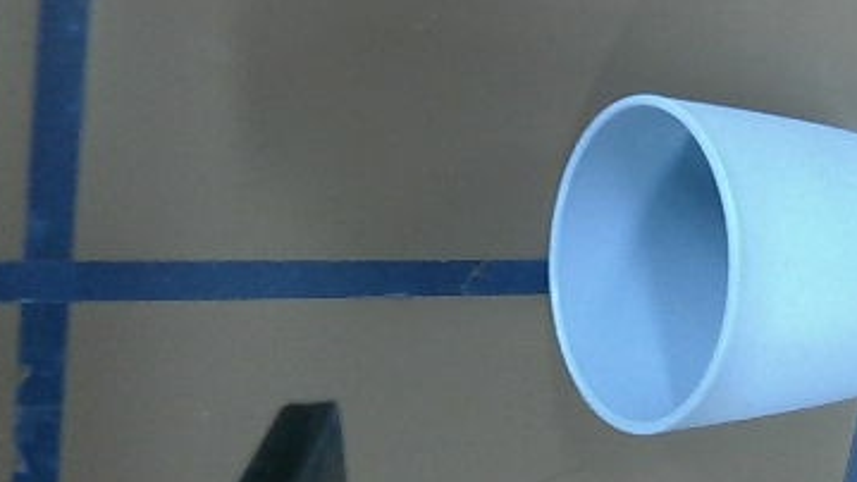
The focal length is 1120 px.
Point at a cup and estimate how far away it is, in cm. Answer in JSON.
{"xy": [753, 263], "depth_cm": 22.6}
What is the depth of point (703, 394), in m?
0.233
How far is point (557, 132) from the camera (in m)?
0.287
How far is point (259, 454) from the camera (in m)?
0.131
